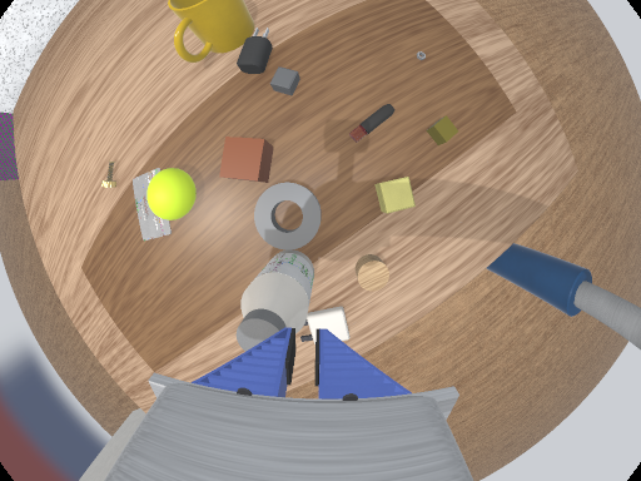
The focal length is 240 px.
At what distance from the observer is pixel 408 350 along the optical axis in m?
1.22

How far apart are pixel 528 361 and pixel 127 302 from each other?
7.677ft

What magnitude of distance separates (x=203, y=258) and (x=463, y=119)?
35.1cm

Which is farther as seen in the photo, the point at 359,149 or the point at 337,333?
the point at 337,333

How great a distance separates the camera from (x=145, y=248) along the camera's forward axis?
268 millimetres

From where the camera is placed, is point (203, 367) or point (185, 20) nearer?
point (185, 20)

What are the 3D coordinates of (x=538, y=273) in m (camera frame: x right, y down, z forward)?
(0.418, 0.064, 0.328)

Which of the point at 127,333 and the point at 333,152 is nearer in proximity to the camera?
the point at 333,152

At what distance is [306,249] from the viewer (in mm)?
260

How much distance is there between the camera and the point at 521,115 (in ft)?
0.72

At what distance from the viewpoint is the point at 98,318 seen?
11.93 inches

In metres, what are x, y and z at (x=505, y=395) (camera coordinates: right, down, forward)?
(1.541, 1.291, 1.311)

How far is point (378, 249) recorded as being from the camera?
260 millimetres

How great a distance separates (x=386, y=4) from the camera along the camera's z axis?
0.648 feet

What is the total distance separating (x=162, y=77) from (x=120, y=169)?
141mm

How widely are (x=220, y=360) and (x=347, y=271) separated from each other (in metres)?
0.22

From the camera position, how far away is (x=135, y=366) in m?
0.32
